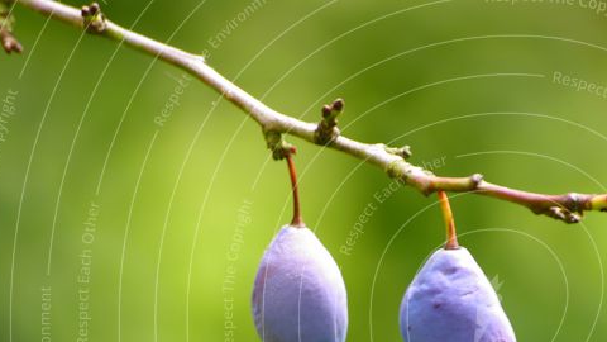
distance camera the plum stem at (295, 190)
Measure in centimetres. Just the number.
42.0
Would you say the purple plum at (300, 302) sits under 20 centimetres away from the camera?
no
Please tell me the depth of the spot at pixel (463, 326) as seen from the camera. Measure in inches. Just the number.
16.1
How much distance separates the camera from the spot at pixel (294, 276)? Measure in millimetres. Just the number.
414
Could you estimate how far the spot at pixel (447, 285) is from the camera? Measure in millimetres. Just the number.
416
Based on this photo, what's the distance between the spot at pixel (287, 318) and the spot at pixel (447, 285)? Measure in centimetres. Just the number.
4.2
